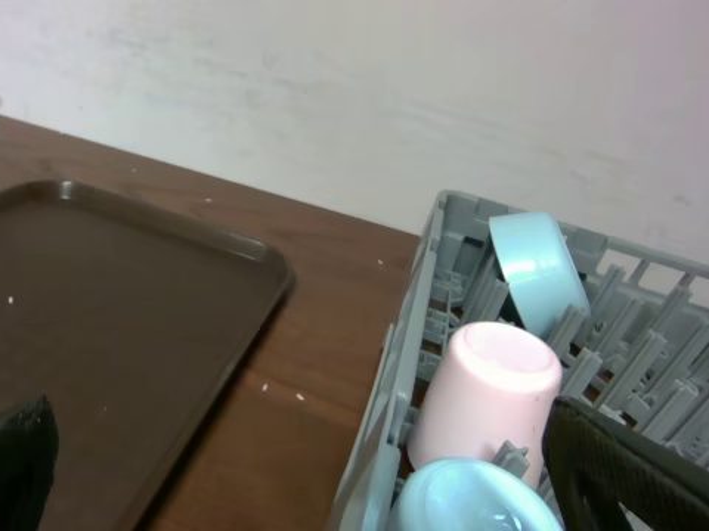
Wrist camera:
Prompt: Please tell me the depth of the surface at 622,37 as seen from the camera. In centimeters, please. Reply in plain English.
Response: The distance between the lens and the surface at 622,37 is 50.3 cm.

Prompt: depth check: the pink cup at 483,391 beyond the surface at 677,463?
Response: Yes

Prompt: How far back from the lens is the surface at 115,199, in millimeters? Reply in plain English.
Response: From where the picture was taken, the surface at 115,199 is about 490 mm away.

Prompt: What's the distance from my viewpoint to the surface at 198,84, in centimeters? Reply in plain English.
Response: The surface at 198,84 lies at roughly 57.9 cm from the camera.

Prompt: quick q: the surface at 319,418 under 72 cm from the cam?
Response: Yes

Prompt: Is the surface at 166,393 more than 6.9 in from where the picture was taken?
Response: Yes

